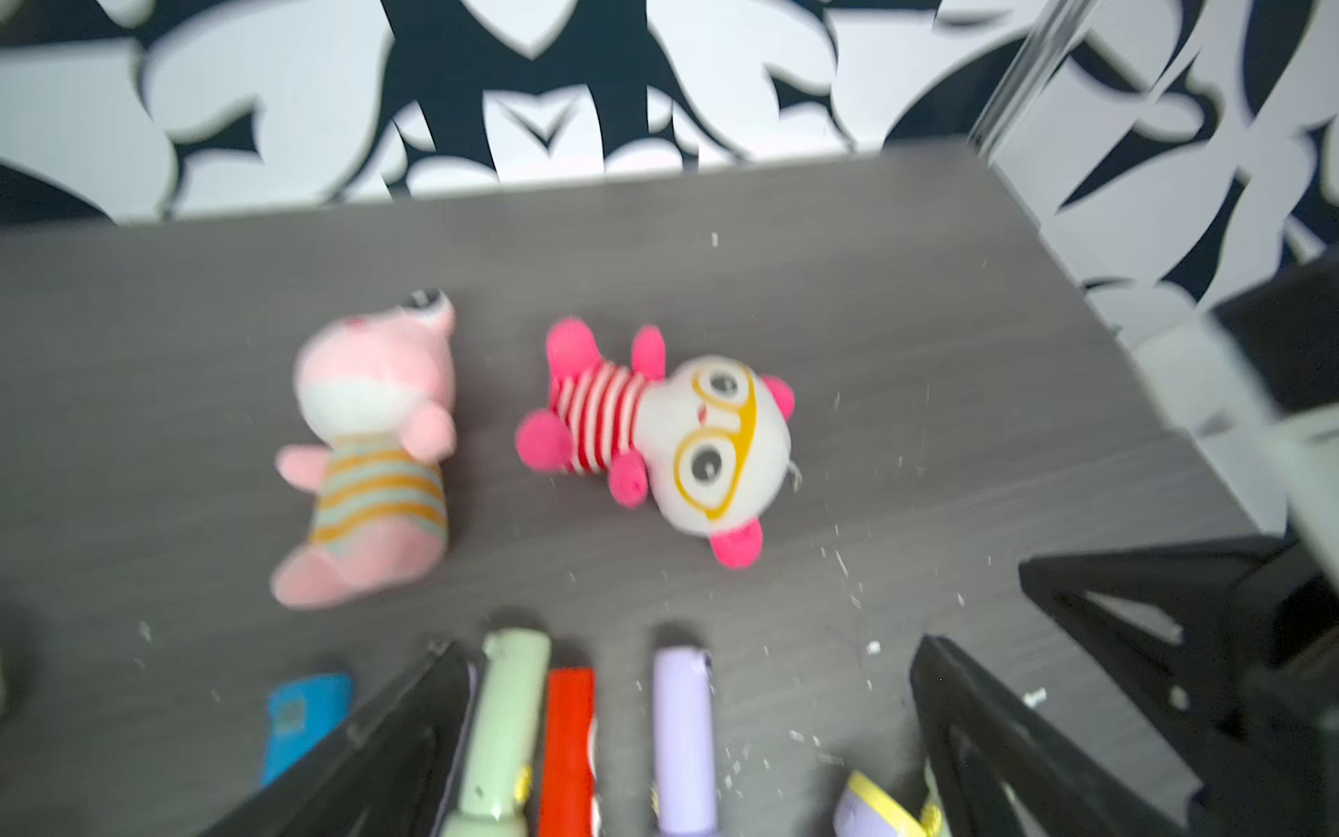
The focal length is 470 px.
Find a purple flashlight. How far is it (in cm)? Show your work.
Position in the image: (681, 678)
Edge pixels: (654, 743), (712, 741)
Apparent span = √((712 - 654)² + (743 - 741)²) = 58 px
True span ≈ 3.6 cm
Depth = focal length × true span / apparent span = 470 × 3.6 / 58 = 29.2 cm
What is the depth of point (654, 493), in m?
0.324
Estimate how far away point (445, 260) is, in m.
0.471
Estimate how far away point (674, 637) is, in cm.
33.1
